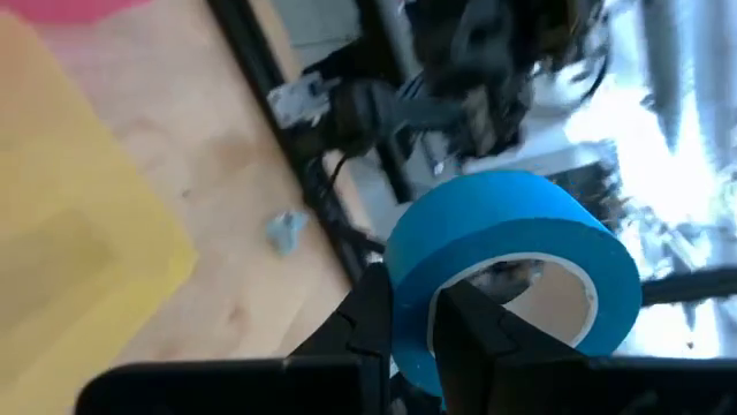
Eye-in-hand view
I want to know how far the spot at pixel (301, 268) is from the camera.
0.483 m
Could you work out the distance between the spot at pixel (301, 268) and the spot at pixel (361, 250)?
0.130 m
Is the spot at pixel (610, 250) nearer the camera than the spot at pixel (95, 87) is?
yes
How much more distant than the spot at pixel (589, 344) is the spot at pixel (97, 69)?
0.193 m
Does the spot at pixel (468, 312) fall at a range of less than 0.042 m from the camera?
no
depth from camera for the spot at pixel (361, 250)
0.588 m
